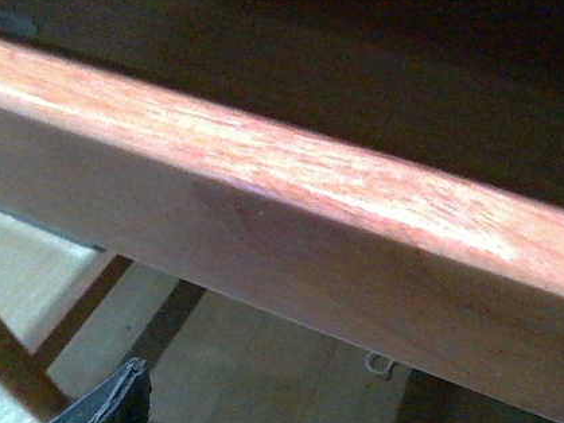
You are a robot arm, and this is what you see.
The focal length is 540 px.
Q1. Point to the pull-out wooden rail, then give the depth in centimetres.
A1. column 294, row 218, 11 cm

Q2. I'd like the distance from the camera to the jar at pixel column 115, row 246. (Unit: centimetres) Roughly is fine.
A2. not in view

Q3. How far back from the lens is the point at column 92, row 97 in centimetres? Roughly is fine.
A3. 12

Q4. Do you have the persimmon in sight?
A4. no

